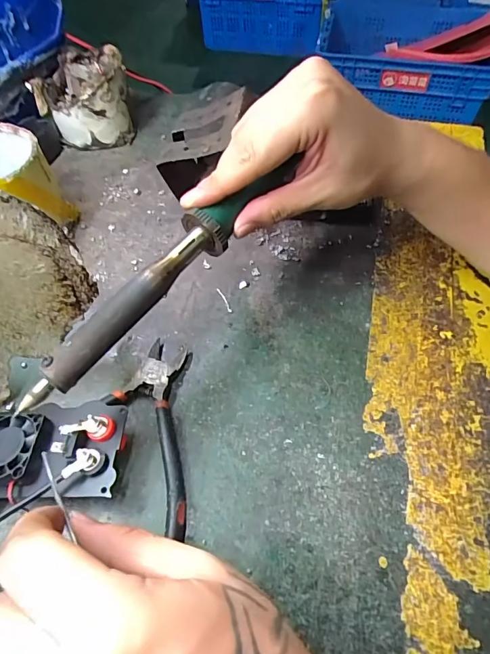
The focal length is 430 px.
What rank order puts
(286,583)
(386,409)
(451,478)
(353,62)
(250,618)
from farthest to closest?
(353,62) > (386,409) > (451,478) > (286,583) > (250,618)

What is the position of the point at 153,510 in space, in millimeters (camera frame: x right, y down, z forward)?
(-53, 106, 248)

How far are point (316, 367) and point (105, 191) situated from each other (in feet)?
0.85

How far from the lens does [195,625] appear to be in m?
0.14

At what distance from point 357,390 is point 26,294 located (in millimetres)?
217

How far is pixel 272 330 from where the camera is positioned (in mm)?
312

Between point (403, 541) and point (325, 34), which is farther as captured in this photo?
point (325, 34)

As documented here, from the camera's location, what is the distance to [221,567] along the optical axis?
0.17 meters

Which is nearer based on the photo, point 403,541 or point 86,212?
point 403,541

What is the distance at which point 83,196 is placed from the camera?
39.7 centimetres

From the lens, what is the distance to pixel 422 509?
0.24 m

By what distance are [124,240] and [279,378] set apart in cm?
18.3

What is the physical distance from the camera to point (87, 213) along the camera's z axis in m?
0.38

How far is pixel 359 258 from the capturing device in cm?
34.7

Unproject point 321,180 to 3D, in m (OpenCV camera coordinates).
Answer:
(0.045, -0.087, 0.253)

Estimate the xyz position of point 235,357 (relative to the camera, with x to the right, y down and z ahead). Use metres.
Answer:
(-0.006, 0.021, 0.300)

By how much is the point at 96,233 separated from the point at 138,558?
279mm

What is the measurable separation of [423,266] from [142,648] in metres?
0.31

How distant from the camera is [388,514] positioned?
0.801 ft

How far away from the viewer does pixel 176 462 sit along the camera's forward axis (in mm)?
254

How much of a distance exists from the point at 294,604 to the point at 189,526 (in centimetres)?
6.9

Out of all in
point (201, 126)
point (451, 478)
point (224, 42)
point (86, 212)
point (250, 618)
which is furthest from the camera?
point (224, 42)

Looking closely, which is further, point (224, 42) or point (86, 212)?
point (224, 42)
